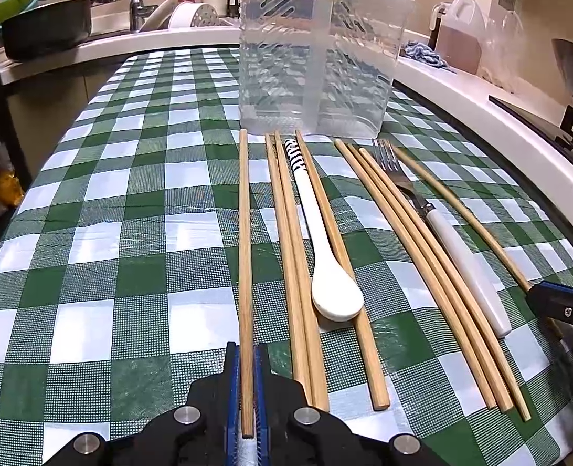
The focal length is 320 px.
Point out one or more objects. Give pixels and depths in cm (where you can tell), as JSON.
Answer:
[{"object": "white-handled fork", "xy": [446, 239], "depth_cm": 18.9}, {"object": "white spoon", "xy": [326, 255], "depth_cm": 16.4}, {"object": "clear plastic utensil holder", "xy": [315, 50]}, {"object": "green checked tablecloth", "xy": [121, 255], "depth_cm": 15.6}]

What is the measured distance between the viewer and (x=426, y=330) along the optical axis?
0.467ft

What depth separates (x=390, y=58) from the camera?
262 mm

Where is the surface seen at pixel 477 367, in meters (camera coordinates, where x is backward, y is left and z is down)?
(-0.127, -0.095, 0.061)

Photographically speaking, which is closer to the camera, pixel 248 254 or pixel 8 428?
pixel 8 428

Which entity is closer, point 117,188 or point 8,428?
point 8,428

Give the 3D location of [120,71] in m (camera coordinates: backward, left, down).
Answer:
(-0.477, 0.285, -0.304)

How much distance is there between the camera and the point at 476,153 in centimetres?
34.6

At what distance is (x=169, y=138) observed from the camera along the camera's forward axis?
0.261 m

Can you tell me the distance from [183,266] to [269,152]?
12.8 cm

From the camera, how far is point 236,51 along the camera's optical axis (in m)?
0.610

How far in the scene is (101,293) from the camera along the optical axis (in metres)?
0.135

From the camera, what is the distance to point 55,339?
11.2 centimetres

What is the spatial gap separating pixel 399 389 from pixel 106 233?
0.172 meters

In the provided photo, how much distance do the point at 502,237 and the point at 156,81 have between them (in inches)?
18.39

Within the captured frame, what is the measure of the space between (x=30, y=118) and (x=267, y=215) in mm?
758

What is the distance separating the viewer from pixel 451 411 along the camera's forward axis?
11.1 centimetres

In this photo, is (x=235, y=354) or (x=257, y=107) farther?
(x=257, y=107)
